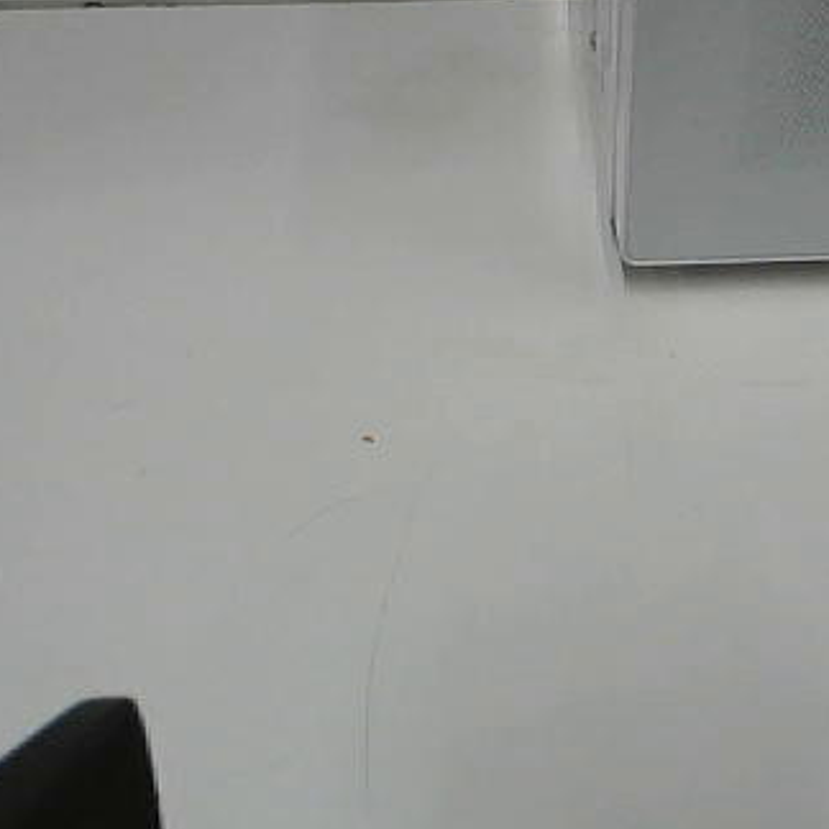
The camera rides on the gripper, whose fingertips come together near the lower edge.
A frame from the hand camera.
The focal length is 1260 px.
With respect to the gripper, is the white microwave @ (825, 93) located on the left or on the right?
right

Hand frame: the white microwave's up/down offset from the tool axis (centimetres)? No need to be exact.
up: 4 cm

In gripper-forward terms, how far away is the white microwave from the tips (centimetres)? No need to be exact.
about 39 cm

